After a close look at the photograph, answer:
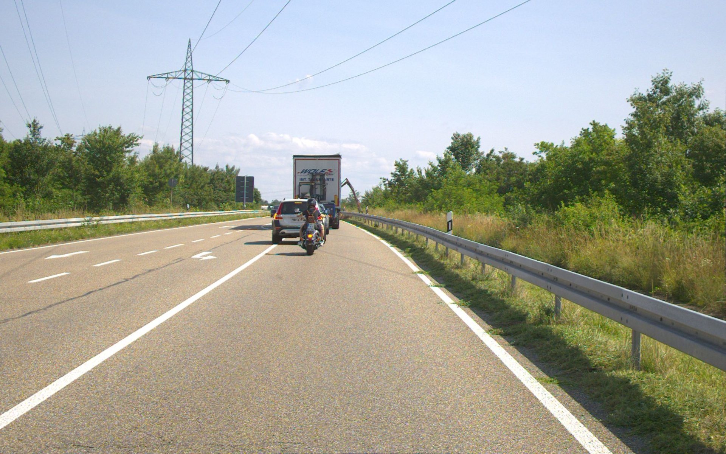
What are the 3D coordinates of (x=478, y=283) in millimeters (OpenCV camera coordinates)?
(1925, 989, 21249)

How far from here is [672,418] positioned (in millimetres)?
8415

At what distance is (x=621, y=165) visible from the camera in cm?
4508

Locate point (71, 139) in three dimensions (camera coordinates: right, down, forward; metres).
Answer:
(-17.35, -4.91, 77.79)

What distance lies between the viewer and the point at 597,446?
25.8 ft

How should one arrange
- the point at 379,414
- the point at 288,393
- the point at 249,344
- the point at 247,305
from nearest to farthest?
the point at 379,414 → the point at 288,393 → the point at 249,344 → the point at 247,305

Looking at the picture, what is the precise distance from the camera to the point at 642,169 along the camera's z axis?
4043cm

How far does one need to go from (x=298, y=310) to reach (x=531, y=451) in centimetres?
959

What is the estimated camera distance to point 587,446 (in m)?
7.86

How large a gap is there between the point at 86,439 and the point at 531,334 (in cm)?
666

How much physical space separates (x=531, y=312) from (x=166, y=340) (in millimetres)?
4628

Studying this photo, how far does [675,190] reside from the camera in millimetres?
40455

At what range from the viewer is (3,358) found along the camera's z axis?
1181cm

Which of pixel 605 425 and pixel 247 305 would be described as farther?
pixel 247 305

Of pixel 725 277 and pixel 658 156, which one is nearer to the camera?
pixel 725 277

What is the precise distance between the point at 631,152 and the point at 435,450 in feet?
116

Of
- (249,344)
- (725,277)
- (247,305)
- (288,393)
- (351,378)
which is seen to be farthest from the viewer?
(725,277)

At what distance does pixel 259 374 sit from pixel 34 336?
3867mm

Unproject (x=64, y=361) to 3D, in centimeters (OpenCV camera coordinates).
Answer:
(-268, 125, 1171)

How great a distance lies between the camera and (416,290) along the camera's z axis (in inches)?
822

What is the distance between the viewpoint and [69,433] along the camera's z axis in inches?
325

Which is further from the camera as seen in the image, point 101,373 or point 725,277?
point 725,277

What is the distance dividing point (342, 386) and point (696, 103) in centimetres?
4843
